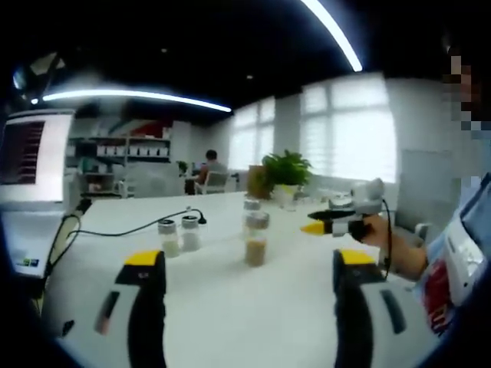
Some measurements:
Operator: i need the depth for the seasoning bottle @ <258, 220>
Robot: The seasoning bottle @ <258, 220> sits about 33.4 cm away.
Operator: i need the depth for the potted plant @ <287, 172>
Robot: The potted plant @ <287, 172> sits about 105.2 cm away.
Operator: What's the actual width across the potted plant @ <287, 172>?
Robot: About 32.8 cm across.
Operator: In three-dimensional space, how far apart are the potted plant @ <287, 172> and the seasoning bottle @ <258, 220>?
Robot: Best guess: 76.8 cm.
